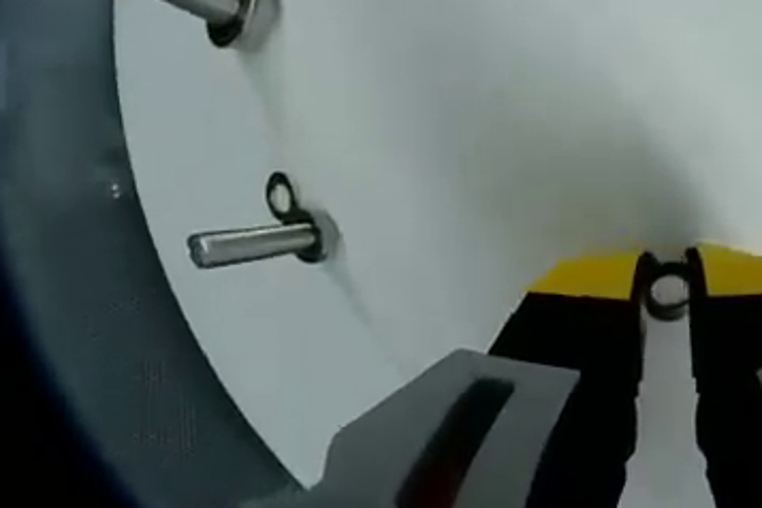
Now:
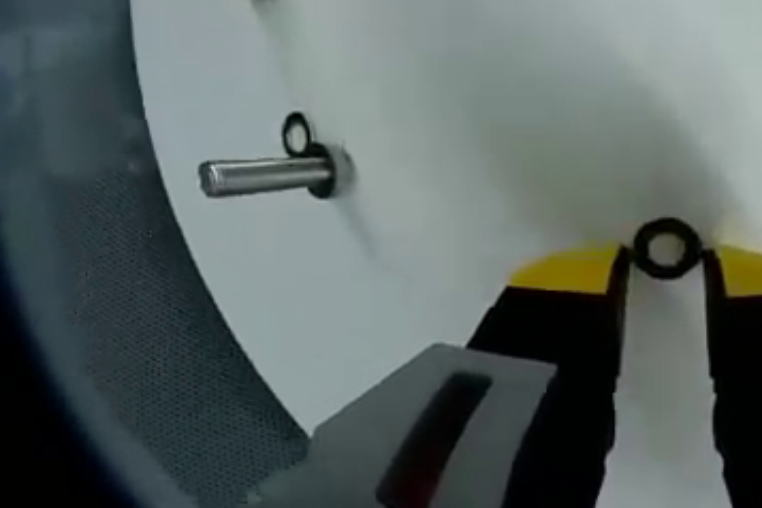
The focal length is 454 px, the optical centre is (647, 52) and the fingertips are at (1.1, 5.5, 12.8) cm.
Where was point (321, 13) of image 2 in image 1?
[307, 65]
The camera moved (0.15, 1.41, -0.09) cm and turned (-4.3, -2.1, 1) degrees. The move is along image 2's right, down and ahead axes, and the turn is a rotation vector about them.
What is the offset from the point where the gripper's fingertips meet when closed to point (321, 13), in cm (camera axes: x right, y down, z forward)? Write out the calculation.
Same point in image 1: (307, 65)
Lens distortion: too large to triangulate
Depth ~ 14.0 cm
Right of the camera ~ -12.4 cm
Down from the camera ~ -1.5 cm
From the fingertips = (right, down, depth) - fingertips = (-12.4, -1.5, 14.0) - (1.1, 5.5, 12.8) = (-13.5, -7.0, 1.2) cm
Is that point where the fingertips would close? no
